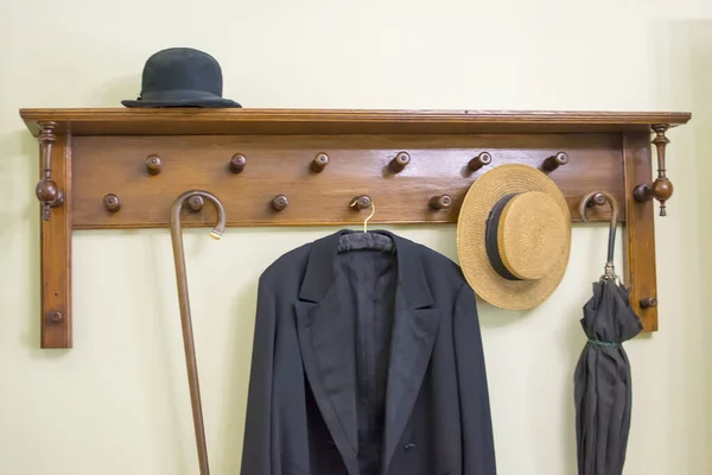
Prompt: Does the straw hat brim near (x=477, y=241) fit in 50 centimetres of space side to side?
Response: yes

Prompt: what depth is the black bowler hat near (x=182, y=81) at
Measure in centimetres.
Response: about 197.7 centimetres

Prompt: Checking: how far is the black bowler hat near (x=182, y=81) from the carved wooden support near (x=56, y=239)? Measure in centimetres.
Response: about 45.8 centimetres

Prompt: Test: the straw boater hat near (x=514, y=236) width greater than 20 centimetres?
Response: yes

